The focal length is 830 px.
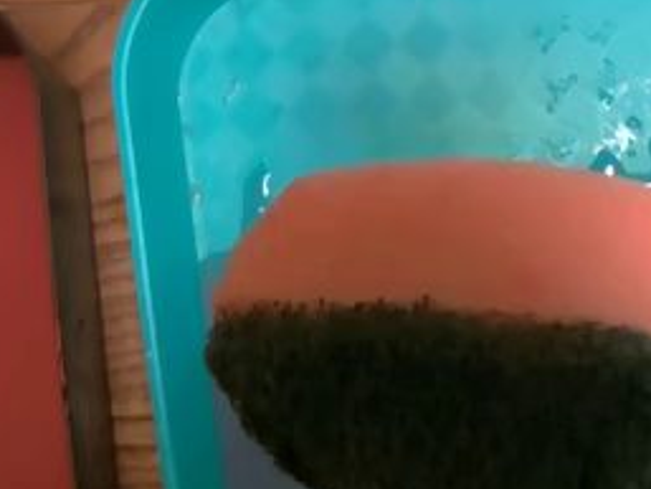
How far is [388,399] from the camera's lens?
0.212ft

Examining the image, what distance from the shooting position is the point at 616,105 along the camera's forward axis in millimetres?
243

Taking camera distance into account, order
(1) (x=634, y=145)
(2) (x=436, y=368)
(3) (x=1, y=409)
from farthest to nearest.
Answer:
(3) (x=1, y=409) > (1) (x=634, y=145) > (2) (x=436, y=368)

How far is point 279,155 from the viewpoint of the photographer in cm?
25.8

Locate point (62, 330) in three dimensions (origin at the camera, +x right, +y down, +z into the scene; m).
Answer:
(-0.069, 0.024, 0.241)

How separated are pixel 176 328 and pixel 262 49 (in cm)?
8.6

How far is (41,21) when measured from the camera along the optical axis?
0.269 meters

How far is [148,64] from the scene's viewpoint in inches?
10.01

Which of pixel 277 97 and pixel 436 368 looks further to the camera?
pixel 277 97

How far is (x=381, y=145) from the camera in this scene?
25.4cm

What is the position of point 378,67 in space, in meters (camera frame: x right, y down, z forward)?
(0.017, -0.053, 0.254)

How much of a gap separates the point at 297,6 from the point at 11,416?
5.92 inches

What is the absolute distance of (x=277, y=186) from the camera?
0.258 m

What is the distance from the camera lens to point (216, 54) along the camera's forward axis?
26.0 cm

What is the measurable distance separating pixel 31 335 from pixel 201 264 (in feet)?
0.179

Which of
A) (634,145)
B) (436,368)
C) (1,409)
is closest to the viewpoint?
(436,368)

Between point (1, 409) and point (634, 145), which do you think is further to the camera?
point (1, 409)

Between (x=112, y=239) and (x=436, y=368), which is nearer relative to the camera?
(x=436, y=368)

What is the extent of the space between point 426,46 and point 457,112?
0.021 meters

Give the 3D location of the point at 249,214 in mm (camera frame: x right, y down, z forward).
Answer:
(-21, -9, 259)

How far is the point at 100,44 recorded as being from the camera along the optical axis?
26.6 cm

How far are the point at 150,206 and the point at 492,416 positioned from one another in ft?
0.664
